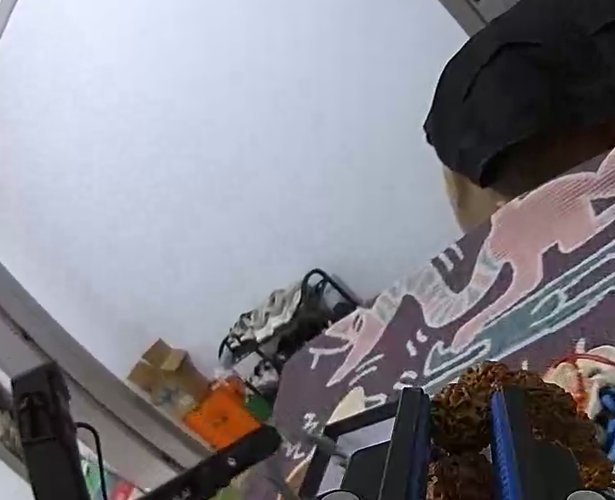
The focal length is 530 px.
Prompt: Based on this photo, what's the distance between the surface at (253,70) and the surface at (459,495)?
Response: approx 1.88 metres

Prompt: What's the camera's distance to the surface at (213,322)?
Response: I'd estimate 2.54 metres.

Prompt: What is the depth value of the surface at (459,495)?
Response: Its depth is about 0.11 metres.

